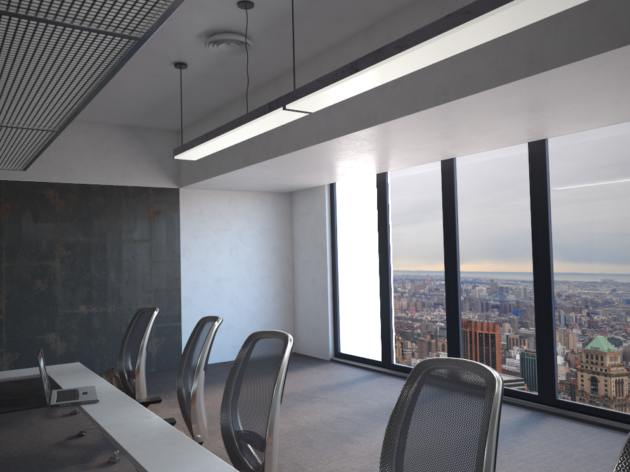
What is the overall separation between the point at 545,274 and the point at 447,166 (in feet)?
5.56

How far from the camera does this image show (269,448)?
2.40 metres

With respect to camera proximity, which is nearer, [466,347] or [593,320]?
[593,320]

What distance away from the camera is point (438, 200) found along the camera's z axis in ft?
21.4

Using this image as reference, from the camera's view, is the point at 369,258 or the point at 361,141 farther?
the point at 369,258

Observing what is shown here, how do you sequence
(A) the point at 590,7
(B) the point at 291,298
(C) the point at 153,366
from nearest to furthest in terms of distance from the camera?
(A) the point at 590,7 → (C) the point at 153,366 → (B) the point at 291,298

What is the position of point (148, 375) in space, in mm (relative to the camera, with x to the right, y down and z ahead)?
(-2203, 1846, 7449)

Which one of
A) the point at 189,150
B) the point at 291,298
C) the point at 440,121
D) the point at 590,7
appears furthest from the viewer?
the point at 291,298

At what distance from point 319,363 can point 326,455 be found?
3.65 m

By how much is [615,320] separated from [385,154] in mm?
2582

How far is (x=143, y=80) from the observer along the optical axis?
5714mm

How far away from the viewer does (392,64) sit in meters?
2.74

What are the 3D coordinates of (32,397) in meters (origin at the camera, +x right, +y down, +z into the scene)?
(-1.64, 0.94, 3.26)

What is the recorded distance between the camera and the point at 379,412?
17.8 ft

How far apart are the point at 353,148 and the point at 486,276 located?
2.01 metres

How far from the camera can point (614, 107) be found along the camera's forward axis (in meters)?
4.04

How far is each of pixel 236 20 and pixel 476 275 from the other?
3.59m

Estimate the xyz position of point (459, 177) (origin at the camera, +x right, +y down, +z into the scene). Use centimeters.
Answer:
(161, -66, 626)

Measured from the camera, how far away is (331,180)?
298 inches

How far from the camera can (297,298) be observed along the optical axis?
8.89 metres

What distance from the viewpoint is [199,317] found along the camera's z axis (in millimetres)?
8109

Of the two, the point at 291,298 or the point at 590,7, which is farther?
the point at 291,298

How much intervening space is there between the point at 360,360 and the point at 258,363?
5268mm
